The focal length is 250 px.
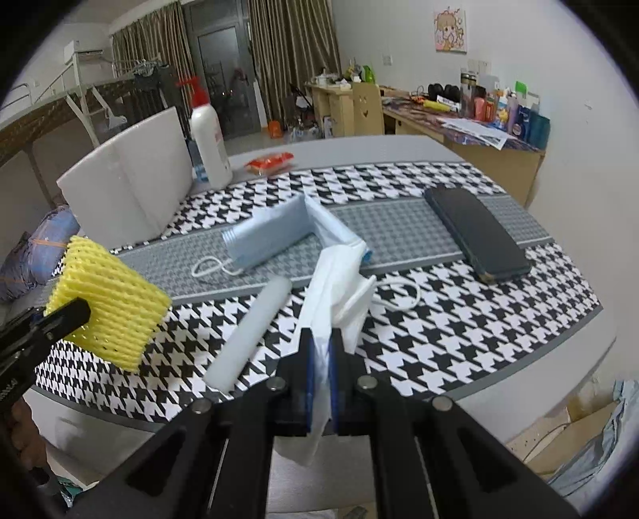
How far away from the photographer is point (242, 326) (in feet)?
0.591

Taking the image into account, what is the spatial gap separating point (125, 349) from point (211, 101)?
4.127 metres

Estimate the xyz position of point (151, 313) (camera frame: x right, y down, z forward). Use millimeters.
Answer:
(-112, 28, 134)

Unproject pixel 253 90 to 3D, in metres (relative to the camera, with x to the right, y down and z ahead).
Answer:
(-1.003, -2.742, 2.850)

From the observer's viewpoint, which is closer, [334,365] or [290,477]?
[334,365]

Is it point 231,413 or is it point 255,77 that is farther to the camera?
point 255,77

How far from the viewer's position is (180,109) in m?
2.548

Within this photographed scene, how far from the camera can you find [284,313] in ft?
0.646

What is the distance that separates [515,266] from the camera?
189mm

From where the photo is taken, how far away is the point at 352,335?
0.133 metres

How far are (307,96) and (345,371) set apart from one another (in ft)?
11.230

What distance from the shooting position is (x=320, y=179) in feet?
1.152

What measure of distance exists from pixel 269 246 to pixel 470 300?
193 mm

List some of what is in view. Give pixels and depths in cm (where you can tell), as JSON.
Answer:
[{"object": "houndstooth tablecloth", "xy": [459, 335], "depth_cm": 16.6}, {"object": "blue face mask", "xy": [275, 235], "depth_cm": 23.1}, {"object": "dark phone", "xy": [475, 235], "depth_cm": 22.3}, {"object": "sleeve", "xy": [110, 307]}, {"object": "white foam rod", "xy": [249, 331], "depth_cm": 17.7}, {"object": "white folded tissue", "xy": [337, 283], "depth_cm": 13.5}]

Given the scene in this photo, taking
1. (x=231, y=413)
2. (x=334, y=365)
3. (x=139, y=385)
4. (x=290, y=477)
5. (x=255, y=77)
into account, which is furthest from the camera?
(x=255, y=77)

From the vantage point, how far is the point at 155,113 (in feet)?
8.208

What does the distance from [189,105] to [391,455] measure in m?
4.072

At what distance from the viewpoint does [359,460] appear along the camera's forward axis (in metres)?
0.116
